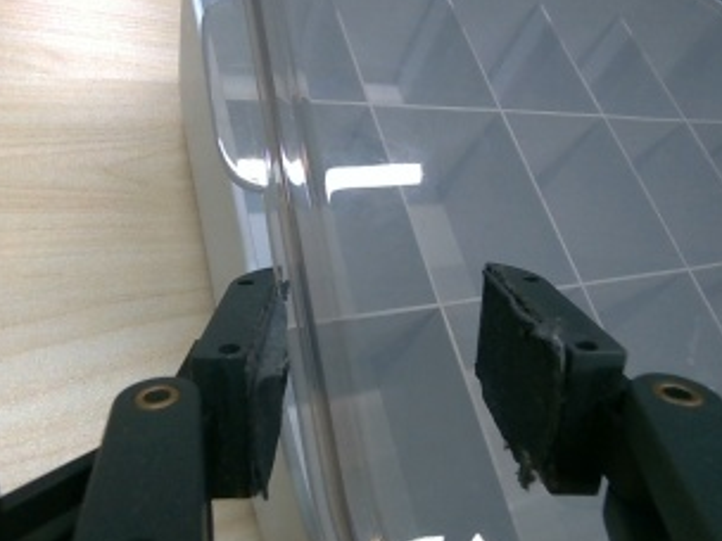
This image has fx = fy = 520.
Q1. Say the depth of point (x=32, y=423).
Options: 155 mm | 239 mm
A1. 155 mm

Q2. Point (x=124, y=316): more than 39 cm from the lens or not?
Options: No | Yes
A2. No

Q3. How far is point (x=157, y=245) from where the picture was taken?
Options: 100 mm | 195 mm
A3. 195 mm

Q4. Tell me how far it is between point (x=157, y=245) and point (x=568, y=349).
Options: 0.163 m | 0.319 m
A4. 0.163 m

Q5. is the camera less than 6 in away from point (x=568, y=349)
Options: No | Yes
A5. Yes

